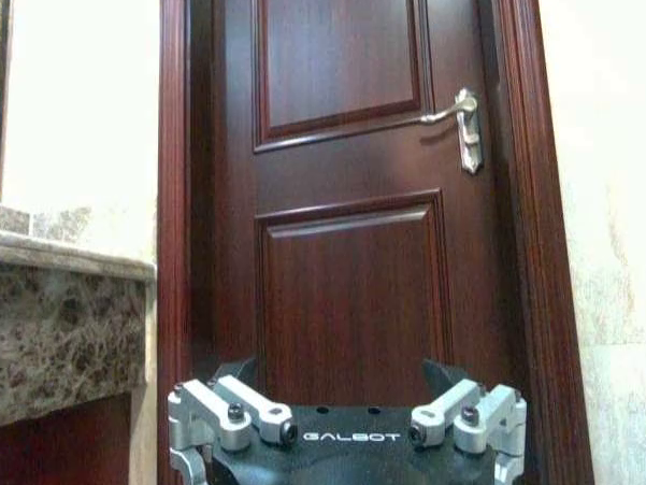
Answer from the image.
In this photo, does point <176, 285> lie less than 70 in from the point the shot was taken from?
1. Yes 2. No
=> 1. Yes
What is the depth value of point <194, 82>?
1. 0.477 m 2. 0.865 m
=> 2. 0.865 m
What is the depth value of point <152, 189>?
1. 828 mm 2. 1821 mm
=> 1. 828 mm
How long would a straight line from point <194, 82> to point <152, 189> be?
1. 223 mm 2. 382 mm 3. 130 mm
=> 1. 223 mm
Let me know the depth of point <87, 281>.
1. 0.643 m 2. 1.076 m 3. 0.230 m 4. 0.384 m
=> 1. 0.643 m
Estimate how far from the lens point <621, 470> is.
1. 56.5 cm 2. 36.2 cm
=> 1. 56.5 cm
